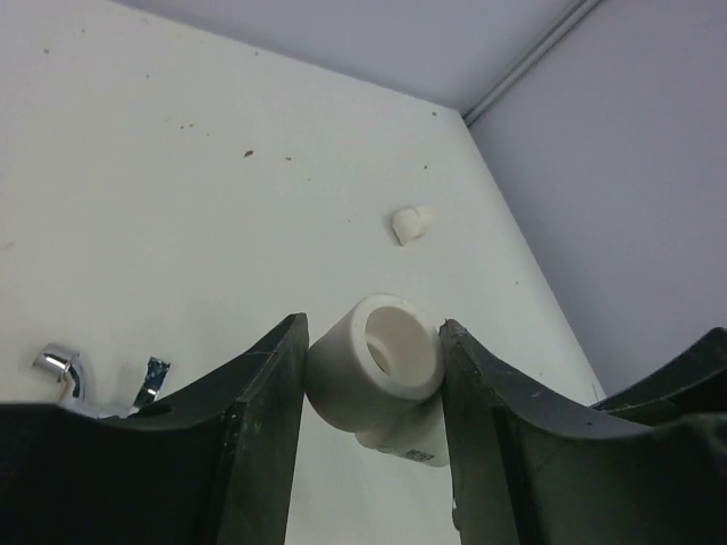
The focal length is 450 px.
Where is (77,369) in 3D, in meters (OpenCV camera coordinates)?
(-0.194, 0.064, 0.292)

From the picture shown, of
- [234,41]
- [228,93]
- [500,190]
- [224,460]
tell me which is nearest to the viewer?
[224,460]

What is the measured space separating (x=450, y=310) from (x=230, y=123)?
1.156 feet

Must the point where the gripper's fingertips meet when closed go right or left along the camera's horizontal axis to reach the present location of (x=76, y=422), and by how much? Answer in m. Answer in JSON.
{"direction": "left", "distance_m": 0.028}

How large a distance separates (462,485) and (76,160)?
416mm

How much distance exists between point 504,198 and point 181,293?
2.274 feet

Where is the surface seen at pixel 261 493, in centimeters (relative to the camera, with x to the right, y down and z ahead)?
(-2.2, 4.5, 8.9)

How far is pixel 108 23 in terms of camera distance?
0.473m

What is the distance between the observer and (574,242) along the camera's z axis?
2.586ft

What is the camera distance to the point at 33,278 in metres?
0.317

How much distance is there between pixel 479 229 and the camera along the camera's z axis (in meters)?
0.726

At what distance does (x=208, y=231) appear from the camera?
42.3 cm

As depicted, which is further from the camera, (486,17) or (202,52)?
(486,17)

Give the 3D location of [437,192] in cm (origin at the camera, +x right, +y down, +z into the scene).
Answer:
(10.9, -12.8, 70.6)

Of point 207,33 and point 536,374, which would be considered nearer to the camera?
point 207,33

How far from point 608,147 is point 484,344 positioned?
423 millimetres

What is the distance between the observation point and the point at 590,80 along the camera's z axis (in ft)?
2.483

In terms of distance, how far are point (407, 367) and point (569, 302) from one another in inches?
29.23

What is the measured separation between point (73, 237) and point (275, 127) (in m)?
0.282

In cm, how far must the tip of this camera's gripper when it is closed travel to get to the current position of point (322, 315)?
31.0

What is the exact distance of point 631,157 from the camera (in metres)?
0.713

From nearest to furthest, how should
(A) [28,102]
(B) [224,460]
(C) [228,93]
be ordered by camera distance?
(B) [224,460]
(A) [28,102]
(C) [228,93]

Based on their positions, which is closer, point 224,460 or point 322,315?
point 224,460

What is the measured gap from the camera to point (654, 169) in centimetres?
68.7

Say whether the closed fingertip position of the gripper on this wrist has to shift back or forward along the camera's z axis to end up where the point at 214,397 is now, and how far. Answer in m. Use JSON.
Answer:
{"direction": "back", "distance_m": 0.068}

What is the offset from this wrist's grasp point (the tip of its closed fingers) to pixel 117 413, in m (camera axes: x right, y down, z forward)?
(-0.167, 0.074, 0.141)

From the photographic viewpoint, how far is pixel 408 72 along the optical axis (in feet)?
2.521
